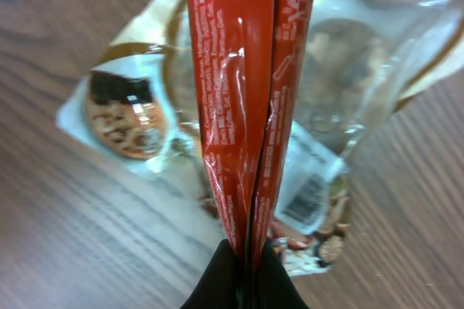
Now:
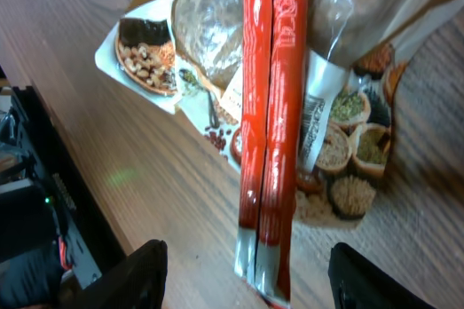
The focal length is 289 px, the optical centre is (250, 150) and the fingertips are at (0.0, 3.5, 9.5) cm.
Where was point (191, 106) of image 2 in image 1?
[180, 175]
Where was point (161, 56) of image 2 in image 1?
[134, 116]
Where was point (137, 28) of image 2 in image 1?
[109, 84]
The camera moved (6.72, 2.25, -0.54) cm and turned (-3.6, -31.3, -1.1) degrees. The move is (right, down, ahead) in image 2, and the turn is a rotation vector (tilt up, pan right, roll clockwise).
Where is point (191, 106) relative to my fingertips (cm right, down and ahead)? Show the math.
Same point in image 1: (180, 175)
Lens distortion: small
Without the rotation = (180, 175) rotated by (3.6, 31.3, 1.1) degrees = (342, 157)
Parallax in x = 342 - 191 = 151 px
Pixels from centre = 342 - 250 = 92 px
Depth = (focal length * move right - pixels from centre * move ahead) / parallax = (289 * 6.72 - 92 * (-0.54)) / 151 = (1942.08 - (-49.68)) / 151 = 1991.76 / 151 = 13.2 cm
Right of the camera = (x - centre x) * depth / focal length = (191 - 250) * 13.2 / 289 = -2.7 cm
Down from the camera = (y - centre y) * depth / focal length = (106 - 150) * 13.2 / 289 = -2.0 cm
From the fingertips = (right, down, depth) - fingertips = (-2.7, -2.0, 13.2) - (0.0, 3.5, 9.5) = (-2.7, -5.5, 3.7) cm
Between the fingers? no
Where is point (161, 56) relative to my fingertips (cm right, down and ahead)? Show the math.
Same point in image 1: (134, 116)
Lens distortion: small
Without the rotation = (134, 116) rotated by (3.6, 31.3, 1.1) degrees = (299, 99)
Parallax in x = 299 - 161 = 138 px
Pixels from centre = 299 - 250 = 49 px
Depth = (focal length * move right - pixels from centre * move ahead) / parallax = (289 * 6.72 - 49 * (-0.54)) / 138 = (1942.08 - (-26.46)) / 138 = 1968.54 / 138 = 14.3 cm
Right of the camera = (x - centre x) * depth / focal length = (161 - 250) * 14.3 / 289 = -4.4 cm
Down from the camera = (y - centre y) * depth / focal length = (56 - 150) * 14.3 / 289 = -4.7 cm
From the fingertips = (right, down, depth) - fingertips = (-4.4, -4.7, 14.3) - (0.0, 3.5, 9.5) = (-4.4, -8.2, 4.8) cm
Between the fingers? no
